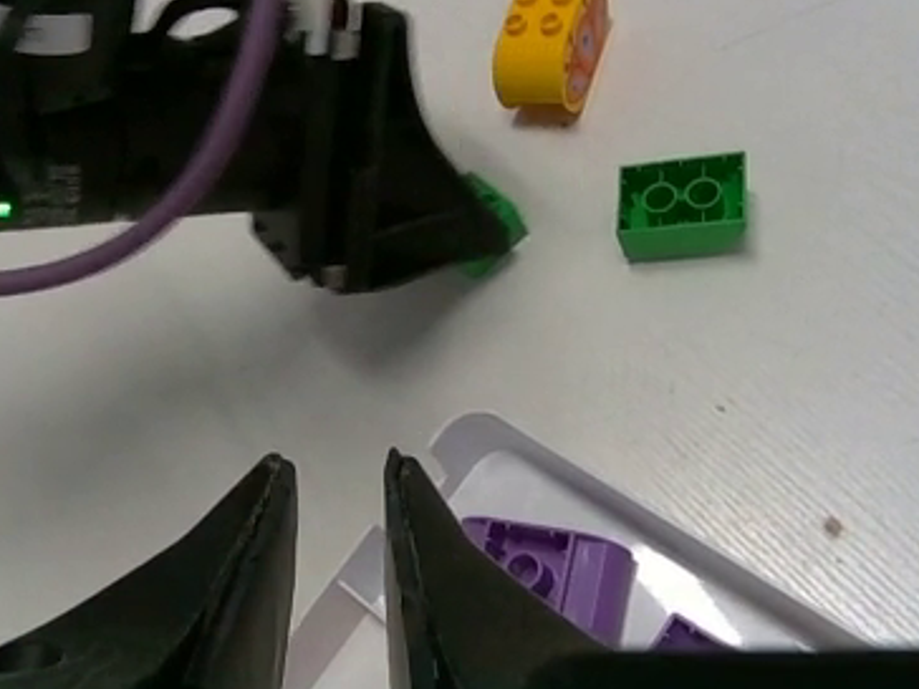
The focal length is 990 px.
Would someone who claims the green brick located at <680, 208> lies left of the image centre be mistaken?
Yes

Nudging the yellow brick located at <559, 18> sideways with fingers on its left side in the camera's view: away from the gripper or toward the gripper?
Away from the gripper

